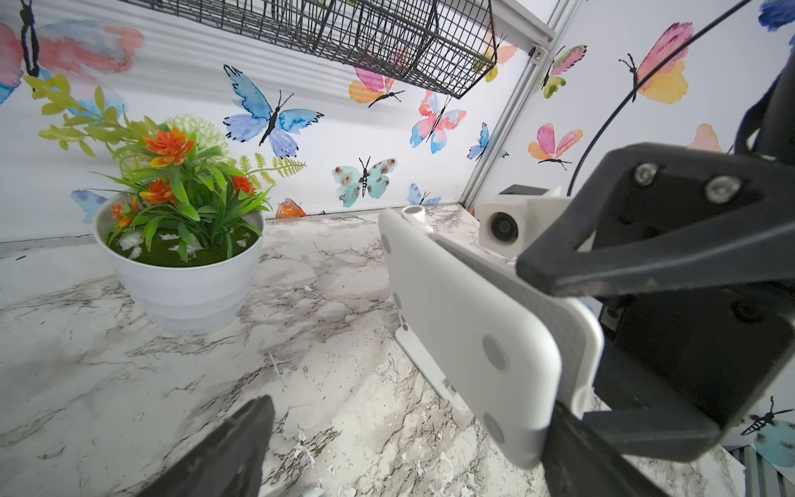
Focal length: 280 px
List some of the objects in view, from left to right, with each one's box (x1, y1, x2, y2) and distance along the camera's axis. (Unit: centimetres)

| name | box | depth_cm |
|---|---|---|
| artificial orange flower plant | [24, 74, 276, 262] | 20.2 |
| white flower pot | [93, 195, 264, 335] | 25.7 |
| white camera | [478, 185, 571, 258] | 15.9 |

